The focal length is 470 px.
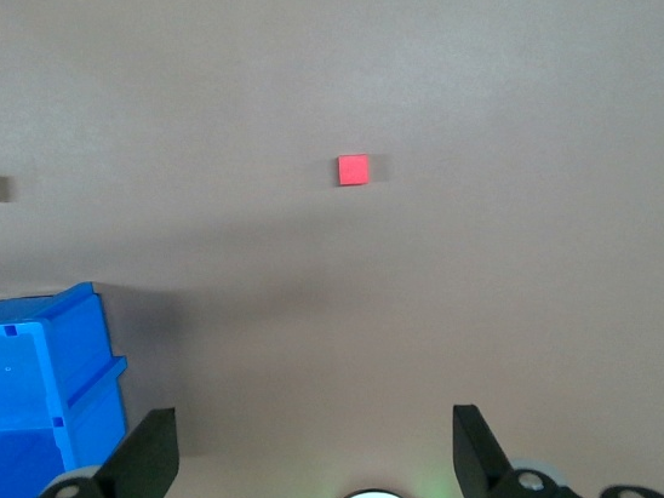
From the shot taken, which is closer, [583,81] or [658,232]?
[583,81]

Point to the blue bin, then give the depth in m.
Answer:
(29, 400), 0.703 m

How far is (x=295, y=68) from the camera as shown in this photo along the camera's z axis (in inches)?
22.86

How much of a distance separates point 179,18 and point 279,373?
0.49 m

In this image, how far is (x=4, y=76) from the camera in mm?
608

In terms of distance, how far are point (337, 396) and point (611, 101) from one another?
1.757 feet

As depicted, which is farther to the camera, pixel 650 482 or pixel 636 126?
pixel 650 482

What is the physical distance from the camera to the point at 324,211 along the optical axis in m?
0.62

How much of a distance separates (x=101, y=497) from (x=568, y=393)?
2.276ft

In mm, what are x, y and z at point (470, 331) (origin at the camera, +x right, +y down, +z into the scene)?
(193, 114, 646)

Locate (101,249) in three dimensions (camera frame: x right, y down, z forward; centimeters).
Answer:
(-31.8, 0.0, 65.4)

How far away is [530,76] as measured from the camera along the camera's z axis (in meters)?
0.56

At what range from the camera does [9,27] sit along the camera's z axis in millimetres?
593

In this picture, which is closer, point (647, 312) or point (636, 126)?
point (636, 126)

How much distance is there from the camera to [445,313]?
64.2 centimetres

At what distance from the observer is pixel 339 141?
0.60m

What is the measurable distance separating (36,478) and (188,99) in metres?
0.52

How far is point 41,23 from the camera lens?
1.933ft
